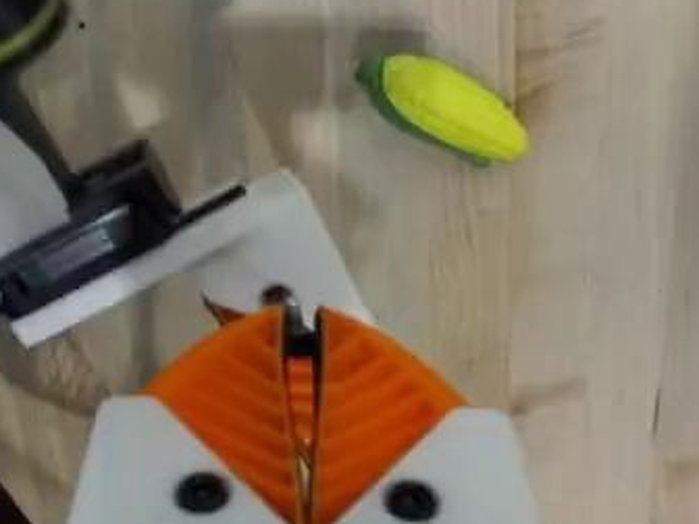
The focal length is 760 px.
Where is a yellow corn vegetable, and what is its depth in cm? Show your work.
Position in the image: (433, 102)
Edges: (359, 67), (527, 143)
Size in the image = √((527 − 359)² + (143 − 67)²) = 184 px
Real size ≈ 9.0 cm
Distance = focal length × real size ÷ size in the image = 760 × 9.0 ÷ 184 = 37.2 cm
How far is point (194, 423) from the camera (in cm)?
16.3
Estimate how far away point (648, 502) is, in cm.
47.3
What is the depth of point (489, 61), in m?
0.378
